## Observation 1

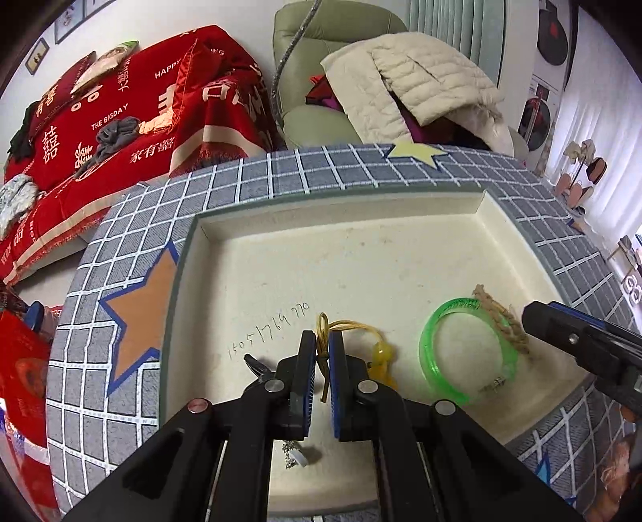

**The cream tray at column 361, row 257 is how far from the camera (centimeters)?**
Roughly 19.7 cm.

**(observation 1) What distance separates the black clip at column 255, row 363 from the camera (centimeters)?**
Roughly 13.8 cm.

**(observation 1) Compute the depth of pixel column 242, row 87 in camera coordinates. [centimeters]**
Roughly 67.0 cm.

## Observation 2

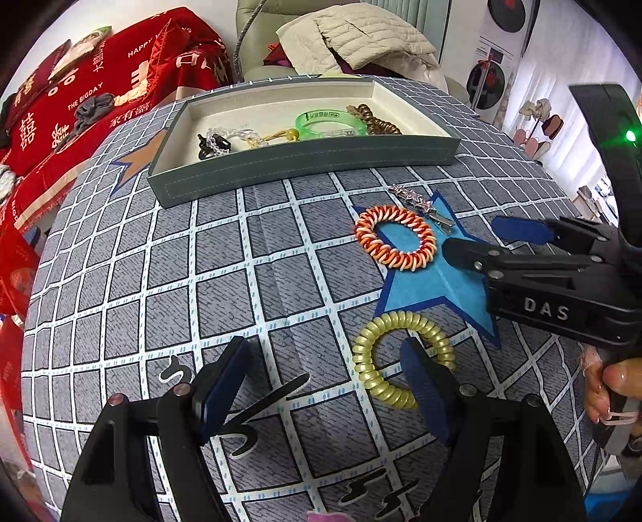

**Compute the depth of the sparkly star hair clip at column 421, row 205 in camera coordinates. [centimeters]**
Roughly 17.8 cm.

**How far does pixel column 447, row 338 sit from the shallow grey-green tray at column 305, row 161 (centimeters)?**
Roughly 16.3 cm.

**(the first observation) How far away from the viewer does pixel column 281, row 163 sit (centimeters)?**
Roughly 30.0 cm.

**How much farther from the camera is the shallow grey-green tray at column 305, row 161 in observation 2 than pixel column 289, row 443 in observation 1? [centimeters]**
7.0 cm.

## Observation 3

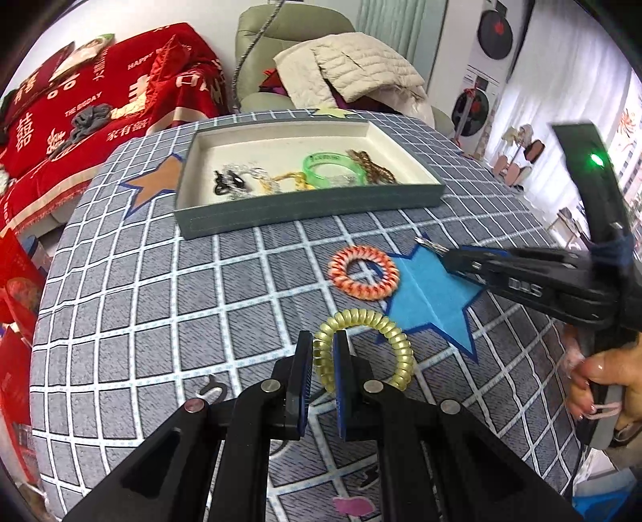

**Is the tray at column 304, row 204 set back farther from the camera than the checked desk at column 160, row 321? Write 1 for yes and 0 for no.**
1

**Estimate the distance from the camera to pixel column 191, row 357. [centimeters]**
Roughly 14.3 cm.

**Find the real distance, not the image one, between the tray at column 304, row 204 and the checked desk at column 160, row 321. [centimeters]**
Roughly 15.7 cm.

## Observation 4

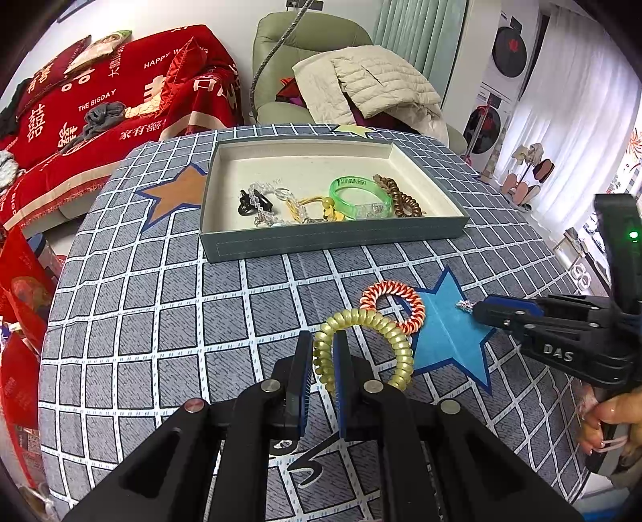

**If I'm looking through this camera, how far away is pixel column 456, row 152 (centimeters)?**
Roughly 91.4 cm.

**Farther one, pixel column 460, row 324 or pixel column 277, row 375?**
Pixel column 460, row 324.

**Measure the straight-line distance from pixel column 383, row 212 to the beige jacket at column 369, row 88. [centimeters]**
Roughly 59.2 cm.

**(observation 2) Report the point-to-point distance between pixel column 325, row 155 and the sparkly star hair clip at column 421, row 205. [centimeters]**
Roughly 8.7 cm.

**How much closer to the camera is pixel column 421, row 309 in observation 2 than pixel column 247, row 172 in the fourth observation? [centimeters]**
16.7 cm.

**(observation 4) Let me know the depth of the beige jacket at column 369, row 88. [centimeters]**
Roughly 58.7 cm.

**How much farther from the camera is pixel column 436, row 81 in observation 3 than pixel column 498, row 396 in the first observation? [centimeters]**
88.1 cm.

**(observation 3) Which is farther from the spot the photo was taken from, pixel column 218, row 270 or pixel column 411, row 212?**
Pixel column 411, row 212.

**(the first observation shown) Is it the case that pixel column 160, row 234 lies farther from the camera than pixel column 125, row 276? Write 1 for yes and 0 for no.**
1

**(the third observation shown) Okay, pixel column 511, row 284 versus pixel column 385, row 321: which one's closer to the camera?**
Pixel column 511, row 284.

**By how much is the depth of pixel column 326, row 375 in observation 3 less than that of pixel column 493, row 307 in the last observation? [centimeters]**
4.3 cm.

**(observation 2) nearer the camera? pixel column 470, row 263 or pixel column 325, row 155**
Pixel column 470, row 263.

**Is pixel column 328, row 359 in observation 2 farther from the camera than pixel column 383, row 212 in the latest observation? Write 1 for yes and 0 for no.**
0

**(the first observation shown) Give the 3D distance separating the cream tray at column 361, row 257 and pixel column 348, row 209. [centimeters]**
Roughly 4.6 cm.

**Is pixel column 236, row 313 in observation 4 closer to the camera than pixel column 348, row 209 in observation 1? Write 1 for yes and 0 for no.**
1

